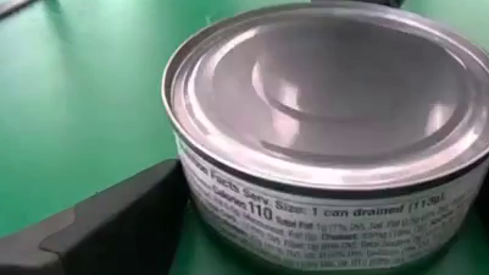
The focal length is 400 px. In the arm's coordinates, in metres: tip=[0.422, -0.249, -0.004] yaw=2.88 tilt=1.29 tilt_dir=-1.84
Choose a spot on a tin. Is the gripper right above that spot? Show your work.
Tin: at (338, 130)
Going straight down, the gripper lands at: (332, 173)
Error right in the image ≈ -0.003 m
Error up in the image ≈ -0.017 m (as if seen from straight overhead; perspective puts the point's pixel above the landing spot)
Image right, in the arm's axes = (cos(yaw), sin(yaw)) = (cos(2.88), sin(2.88)) = (-0.966, 0.259)
Image up, in the arm's axes = (-sin(yaw), cos(yaw)) = (-0.259, -0.966)
Move = error right · image right + error up · image up = -0.003 · (-0.966, 0.259) + (-0.017) · (-0.259, -0.966) = (0.007, 0.016) m
Target = tip + move = (0.422, -0.249) + (0.007, 0.016) = (0.429, -0.233) m
Length of the move = √(0.007² + 0.016²) = 0.017 m
Lined up (within 0.02 m)? 0.017 < 0.02, so yes
